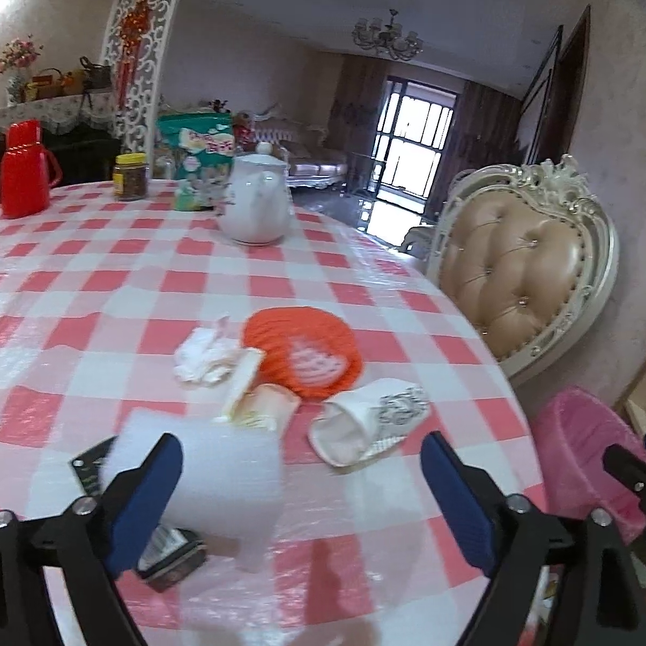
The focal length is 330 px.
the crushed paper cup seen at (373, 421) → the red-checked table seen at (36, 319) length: 36.5 cm
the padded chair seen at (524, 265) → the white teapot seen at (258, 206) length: 52.3 cm
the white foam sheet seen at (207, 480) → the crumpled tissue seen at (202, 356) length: 14.1 cm
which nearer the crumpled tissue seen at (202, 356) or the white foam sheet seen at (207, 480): The white foam sheet
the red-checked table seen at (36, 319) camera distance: 28.3 cm
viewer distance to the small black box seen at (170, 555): 12.5 cm
